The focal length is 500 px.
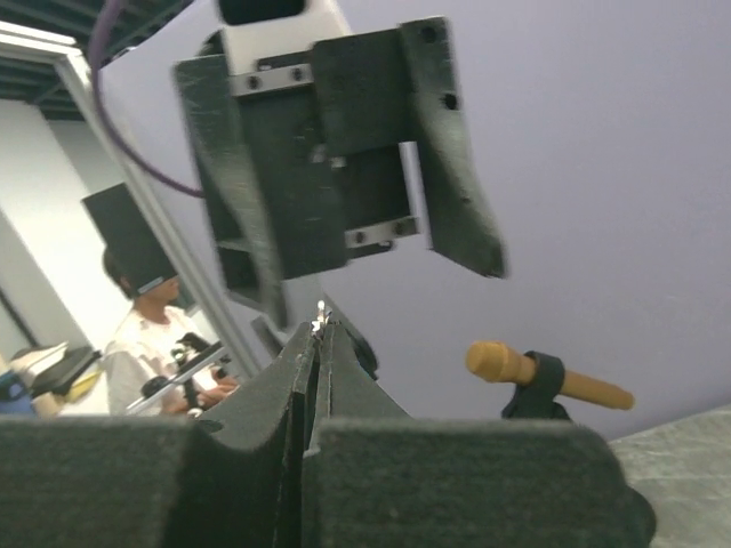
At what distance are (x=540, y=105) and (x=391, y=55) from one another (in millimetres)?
557

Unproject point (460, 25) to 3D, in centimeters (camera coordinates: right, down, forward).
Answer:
(13.2, -34.5, 69.1)

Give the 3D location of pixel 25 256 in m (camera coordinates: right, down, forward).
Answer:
(-2.000, -0.105, 2.796)

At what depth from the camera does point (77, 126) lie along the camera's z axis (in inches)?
145.38

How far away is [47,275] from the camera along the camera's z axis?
283.8 cm

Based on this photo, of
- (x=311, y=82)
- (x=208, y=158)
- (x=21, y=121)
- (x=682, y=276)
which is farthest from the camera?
(x=21, y=121)

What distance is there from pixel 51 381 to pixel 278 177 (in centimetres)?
301.1

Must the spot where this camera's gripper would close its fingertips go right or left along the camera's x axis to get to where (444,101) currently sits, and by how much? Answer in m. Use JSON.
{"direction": "right", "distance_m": 0.046}

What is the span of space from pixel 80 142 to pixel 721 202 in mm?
4071

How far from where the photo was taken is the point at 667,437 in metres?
0.747

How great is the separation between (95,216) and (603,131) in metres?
0.856

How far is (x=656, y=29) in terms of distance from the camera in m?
0.661

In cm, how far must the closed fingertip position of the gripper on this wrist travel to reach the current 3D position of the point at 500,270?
6.8

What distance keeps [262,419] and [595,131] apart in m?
0.747

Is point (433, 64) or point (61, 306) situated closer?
point (433, 64)

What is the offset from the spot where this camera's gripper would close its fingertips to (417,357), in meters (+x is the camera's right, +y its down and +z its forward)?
(0.098, 0.122, 0.684)

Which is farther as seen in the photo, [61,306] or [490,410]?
[61,306]

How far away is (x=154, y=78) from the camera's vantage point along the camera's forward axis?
748 millimetres

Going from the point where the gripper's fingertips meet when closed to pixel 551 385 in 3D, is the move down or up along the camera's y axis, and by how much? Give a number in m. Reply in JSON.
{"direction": "down", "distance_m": 0.114}

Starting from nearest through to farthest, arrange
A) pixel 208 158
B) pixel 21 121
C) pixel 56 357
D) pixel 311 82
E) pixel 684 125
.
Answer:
pixel 208 158 < pixel 311 82 < pixel 684 125 < pixel 56 357 < pixel 21 121

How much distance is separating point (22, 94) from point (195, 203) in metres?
3.410

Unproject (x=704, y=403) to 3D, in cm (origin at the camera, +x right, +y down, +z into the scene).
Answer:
(51.8, 19.8, 78.0)

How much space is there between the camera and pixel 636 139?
0.702 meters

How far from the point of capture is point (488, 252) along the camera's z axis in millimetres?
176

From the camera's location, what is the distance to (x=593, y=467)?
32mm

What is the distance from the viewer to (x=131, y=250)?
915 mm

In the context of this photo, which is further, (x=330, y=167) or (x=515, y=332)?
(x=515, y=332)
